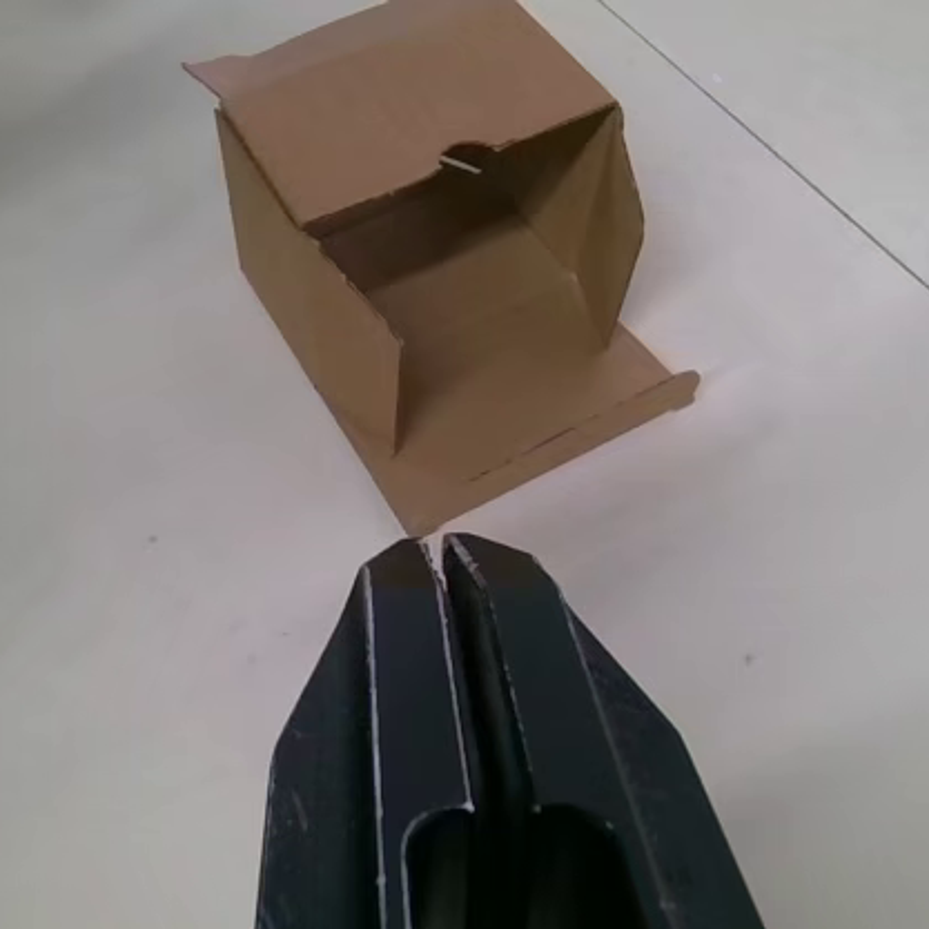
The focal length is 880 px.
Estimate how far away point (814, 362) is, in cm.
28.6
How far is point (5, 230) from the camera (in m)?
0.336
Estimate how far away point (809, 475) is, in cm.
26.4
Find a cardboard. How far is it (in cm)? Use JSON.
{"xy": [408, 301], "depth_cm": 30.5}
